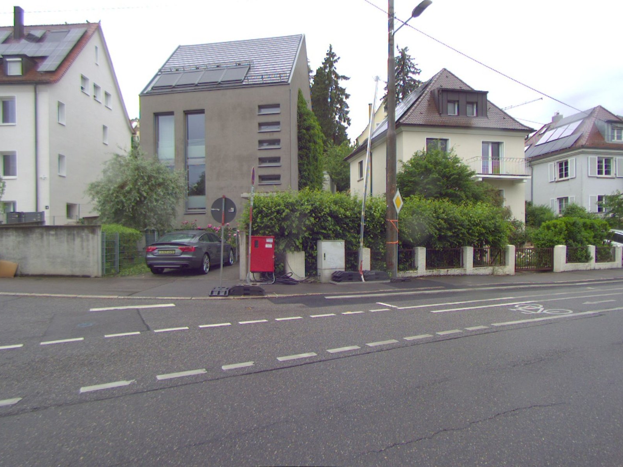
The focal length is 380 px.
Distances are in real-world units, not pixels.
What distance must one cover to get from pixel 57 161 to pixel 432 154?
2164 cm

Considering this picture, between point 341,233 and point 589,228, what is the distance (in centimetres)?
1511

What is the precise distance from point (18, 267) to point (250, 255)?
7253 mm

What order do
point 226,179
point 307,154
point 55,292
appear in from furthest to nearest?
point 307,154
point 226,179
point 55,292

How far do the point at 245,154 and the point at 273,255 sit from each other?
875 cm

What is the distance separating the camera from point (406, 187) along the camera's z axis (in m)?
18.8

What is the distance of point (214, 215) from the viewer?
8942 millimetres

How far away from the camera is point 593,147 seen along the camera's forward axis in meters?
32.0

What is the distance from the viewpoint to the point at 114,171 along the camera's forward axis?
14957 millimetres

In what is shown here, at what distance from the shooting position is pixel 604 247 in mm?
20010

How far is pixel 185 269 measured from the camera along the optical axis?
12853 millimetres

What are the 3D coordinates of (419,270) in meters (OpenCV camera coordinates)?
(3.80, 1.24, 13.66)

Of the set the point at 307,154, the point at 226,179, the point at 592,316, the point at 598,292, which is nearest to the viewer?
the point at 592,316

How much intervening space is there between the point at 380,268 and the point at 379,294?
3.50 metres

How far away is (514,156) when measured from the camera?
25757mm

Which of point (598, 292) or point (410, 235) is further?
point (410, 235)

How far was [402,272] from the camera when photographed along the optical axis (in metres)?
13.3

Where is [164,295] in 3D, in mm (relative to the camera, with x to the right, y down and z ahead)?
(-3254, 1311, 8342)

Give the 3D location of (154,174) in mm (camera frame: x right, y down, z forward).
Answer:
(-6213, -2219, 14965)

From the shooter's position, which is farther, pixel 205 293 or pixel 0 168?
pixel 0 168

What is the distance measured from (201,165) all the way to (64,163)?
9505 mm

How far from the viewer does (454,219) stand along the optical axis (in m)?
14.6

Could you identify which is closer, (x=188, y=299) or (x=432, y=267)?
(x=188, y=299)
